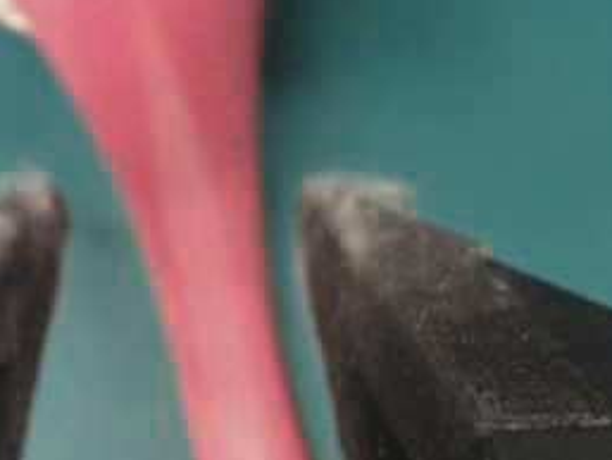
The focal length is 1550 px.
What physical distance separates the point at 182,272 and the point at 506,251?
61 mm

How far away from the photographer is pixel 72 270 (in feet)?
0.635

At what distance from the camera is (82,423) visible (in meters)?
0.200

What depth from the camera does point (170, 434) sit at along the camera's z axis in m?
0.204

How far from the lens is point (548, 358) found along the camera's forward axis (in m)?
0.106

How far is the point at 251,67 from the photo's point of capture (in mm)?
160

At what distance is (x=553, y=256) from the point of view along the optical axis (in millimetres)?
212

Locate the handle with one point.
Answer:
(205, 325)

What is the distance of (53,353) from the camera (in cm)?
19.6

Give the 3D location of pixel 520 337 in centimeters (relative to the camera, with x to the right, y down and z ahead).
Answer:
(1.5, 0.7, 11.0)

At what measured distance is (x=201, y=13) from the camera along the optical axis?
5.96 inches

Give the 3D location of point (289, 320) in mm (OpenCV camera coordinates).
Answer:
(-2, 12, 203)

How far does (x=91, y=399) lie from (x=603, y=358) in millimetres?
106

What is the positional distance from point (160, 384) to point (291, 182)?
31 millimetres

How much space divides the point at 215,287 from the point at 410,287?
4.4 cm
